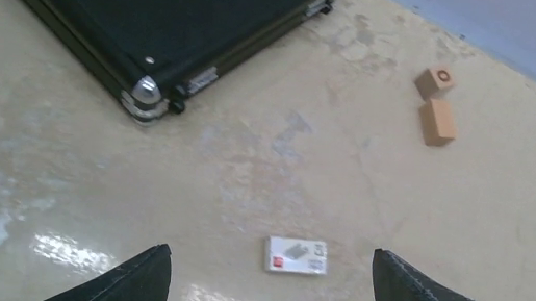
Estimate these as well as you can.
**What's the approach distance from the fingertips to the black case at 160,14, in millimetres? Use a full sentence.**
The approach-axis offset between the TCP and the black case at 160,14 is 260 millimetres.

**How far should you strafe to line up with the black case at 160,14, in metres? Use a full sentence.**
Taken left-right from the claw, the black case at 160,14 is located 0.103 metres left.

